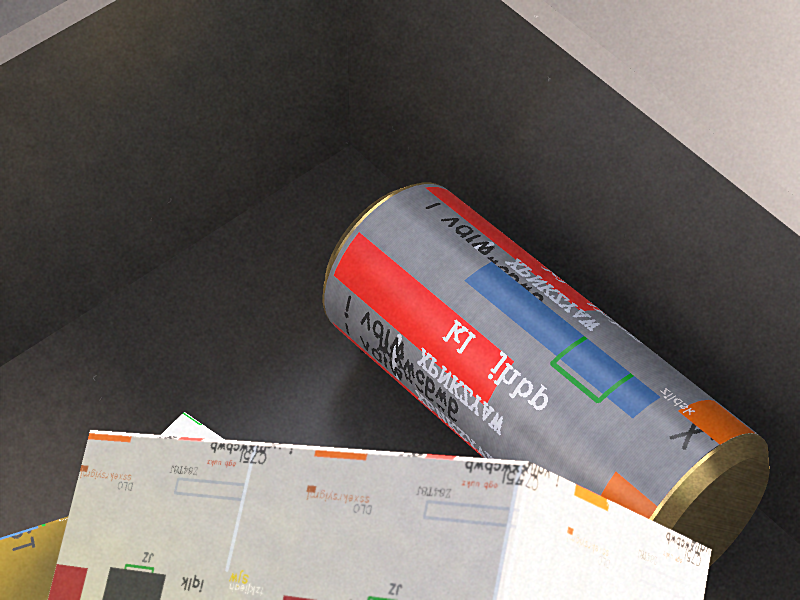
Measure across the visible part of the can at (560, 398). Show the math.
Real span ≈ 13.9 cm
Edge pixels: (347, 230), (736, 537)
Span in pixels = √((736 - 347)² + (537 - 230)²) = 496 px
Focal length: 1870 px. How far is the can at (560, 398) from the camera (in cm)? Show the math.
Distance = focal length · real span / span in pixels = 1870 · 13.9 / 496 = 52.4 cm
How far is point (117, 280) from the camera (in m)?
0.592
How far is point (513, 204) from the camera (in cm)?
56.7
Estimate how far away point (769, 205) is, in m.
0.466
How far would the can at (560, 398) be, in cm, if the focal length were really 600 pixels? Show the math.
Distance = focal length · real span / span in pixels = 600 · 13.9 / 496 = 16.8 cm
